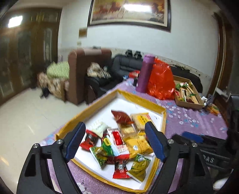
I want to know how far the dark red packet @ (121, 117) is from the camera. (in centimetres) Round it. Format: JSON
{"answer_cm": 25}
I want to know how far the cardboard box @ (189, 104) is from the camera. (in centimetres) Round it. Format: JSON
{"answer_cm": 39}
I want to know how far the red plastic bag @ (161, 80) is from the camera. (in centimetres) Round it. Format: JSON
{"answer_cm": 46}
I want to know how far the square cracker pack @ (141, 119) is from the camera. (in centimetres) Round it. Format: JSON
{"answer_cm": 28}
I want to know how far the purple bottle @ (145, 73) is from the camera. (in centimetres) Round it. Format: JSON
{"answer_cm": 46}
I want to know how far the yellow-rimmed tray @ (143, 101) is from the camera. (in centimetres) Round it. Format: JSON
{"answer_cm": 37}
